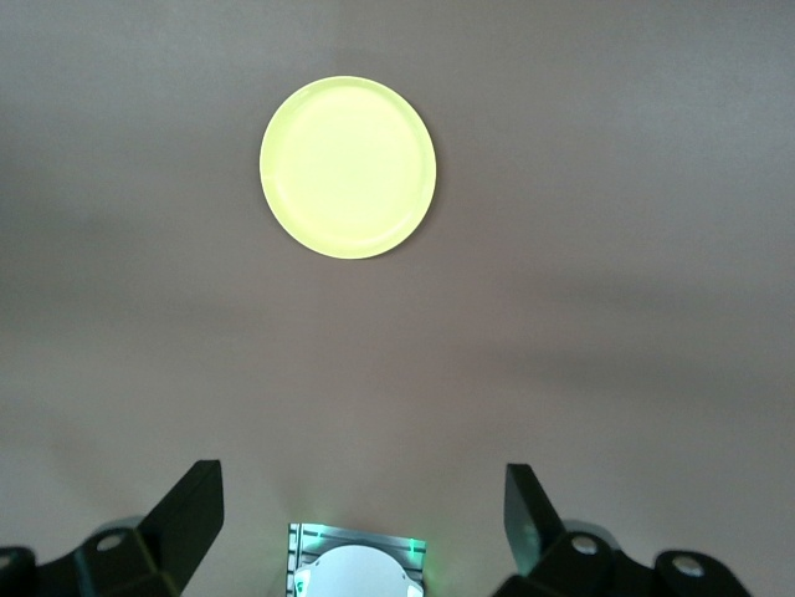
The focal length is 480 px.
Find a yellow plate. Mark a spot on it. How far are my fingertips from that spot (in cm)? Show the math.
Where the fingertips would meet: at (368, 475), depth ≈ 16.4 cm
Yellow plate: at (345, 156), depth ≈ 50.8 cm
Ahead = object depth - fingertip depth = 50.8 - 16.4 = 34.4 cm
Right of the fingertips ≈ -4.7 cm
Down from the fingertips ≈ -21.2 cm
Total distance = √(ahead² + right² + down²) = √(34.4² + (-4.7)² + (-21.2)²) = 40.7 cm
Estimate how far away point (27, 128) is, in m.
0.525
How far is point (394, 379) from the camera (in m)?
0.590
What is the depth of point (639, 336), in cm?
55.3
